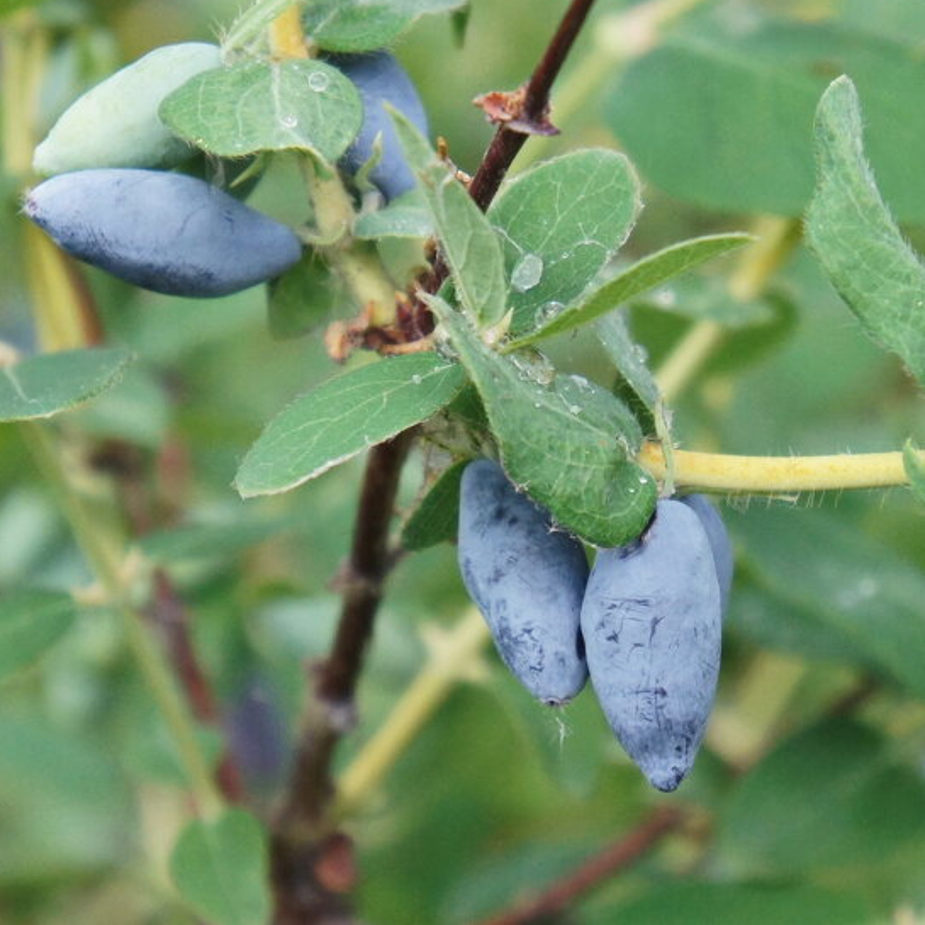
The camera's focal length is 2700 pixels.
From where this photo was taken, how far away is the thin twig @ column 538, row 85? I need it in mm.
approximately 181 mm

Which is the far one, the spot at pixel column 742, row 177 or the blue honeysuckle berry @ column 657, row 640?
the spot at pixel column 742, row 177

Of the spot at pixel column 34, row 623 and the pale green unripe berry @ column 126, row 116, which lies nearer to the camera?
the pale green unripe berry @ column 126, row 116

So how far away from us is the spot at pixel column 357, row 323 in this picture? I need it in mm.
approximately 195 mm

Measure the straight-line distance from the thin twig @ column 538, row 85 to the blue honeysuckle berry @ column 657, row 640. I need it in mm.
approximately 38 mm

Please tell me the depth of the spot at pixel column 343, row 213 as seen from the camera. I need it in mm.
approximately 193 mm

